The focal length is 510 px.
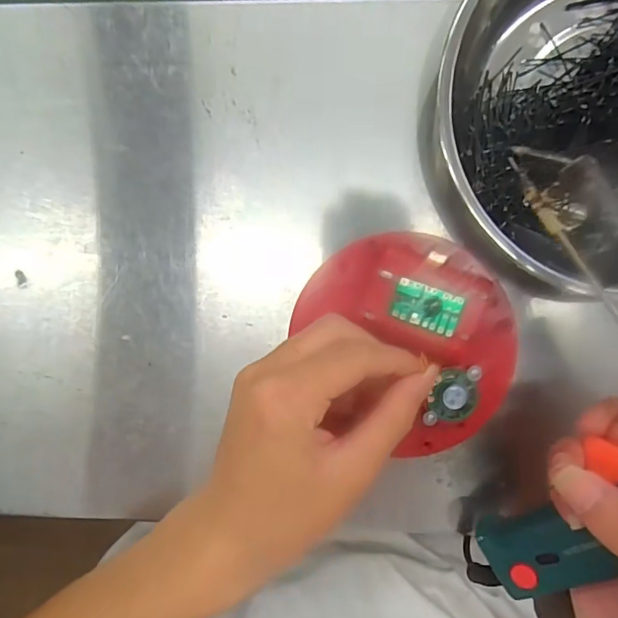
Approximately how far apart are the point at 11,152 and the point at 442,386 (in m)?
0.28

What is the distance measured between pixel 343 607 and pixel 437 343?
19.2cm

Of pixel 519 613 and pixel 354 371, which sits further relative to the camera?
pixel 519 613

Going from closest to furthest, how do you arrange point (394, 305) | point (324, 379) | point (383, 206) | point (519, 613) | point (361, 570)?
point (324, 379) < point (394, 305) < point (361, 570) < point (519, 613) < point (383, 206)

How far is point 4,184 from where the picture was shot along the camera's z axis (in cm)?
30.0

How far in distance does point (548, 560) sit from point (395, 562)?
12.5 centimetres

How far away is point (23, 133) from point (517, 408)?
1.172 feet

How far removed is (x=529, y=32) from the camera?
274 mm

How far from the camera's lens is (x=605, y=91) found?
25.0cm

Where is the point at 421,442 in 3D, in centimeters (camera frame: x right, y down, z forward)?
(6.4, 7.6, 29.2)

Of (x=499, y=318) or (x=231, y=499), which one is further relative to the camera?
(x=499, y=318)

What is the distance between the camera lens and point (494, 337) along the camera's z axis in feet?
0.94

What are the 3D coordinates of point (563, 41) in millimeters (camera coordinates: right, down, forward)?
(135, -142, 272)

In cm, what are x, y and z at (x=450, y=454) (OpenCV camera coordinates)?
(9.9, 10.2, 35.8)

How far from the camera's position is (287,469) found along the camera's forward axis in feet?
0.72

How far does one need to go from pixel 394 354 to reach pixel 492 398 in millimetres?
84

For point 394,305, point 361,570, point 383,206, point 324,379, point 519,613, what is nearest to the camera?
point 324,379

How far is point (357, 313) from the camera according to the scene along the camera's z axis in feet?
0.90

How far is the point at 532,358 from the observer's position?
35.6cm

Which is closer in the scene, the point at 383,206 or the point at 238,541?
the point at 238,541

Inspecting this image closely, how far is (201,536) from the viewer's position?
0.768 ft

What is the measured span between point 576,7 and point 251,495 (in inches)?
11.71

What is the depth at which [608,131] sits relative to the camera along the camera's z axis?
0.809 ft
